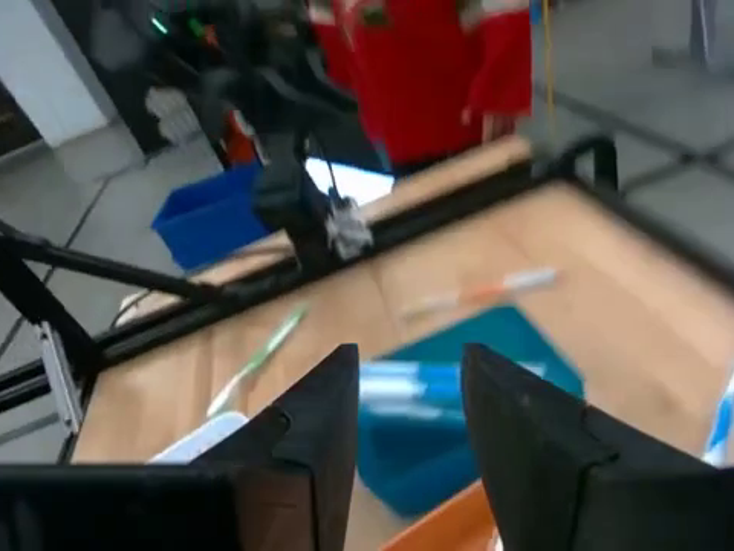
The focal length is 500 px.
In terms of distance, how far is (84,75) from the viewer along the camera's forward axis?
186.43 inches

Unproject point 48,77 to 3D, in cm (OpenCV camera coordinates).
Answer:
(-301.9, -187.4, 464.0)

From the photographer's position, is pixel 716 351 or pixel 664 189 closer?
pixel 716 351

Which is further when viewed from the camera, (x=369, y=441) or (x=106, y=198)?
(x=106, y=198)

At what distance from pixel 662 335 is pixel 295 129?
397mm

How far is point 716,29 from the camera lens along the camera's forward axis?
2604 mm

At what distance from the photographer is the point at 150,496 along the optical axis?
0.035 meters

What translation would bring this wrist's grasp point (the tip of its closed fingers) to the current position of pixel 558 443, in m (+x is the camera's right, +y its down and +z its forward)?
(0.016, 0.002, -0.046)

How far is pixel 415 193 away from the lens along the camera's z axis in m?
0.810

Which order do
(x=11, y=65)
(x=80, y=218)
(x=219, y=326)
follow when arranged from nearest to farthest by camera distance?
1. (x=219, y=326)
2. (x=80, y=218)
3. (x=11, y=65)

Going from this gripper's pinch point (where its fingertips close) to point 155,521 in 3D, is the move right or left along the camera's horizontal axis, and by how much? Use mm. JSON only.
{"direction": "left", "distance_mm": 24}

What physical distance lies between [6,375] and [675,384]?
34.66 inches

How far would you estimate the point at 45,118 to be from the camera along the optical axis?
4767 millimetres

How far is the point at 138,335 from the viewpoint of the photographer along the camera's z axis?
72.7 centimetres

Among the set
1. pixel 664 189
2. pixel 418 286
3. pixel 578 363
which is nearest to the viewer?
pixel 578 363

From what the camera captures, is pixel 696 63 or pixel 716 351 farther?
pixel 696 63

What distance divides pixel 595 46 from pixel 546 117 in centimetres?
109.5

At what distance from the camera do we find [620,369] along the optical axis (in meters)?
0.451

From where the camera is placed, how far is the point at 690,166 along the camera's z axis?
82.13 inches

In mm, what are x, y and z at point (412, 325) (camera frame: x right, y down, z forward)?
(53, 58, 586)

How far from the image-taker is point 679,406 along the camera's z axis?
1.332 feet

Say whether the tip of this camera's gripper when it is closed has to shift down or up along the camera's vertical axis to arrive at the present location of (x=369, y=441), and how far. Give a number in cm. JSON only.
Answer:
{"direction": "down", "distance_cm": 11.6}

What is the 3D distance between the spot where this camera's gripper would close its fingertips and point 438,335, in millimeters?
358

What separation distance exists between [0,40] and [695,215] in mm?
5508

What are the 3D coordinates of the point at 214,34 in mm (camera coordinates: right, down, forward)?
(-150, -238, 489)

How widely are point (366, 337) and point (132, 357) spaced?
14.31 inches

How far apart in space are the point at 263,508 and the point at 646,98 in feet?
10.425
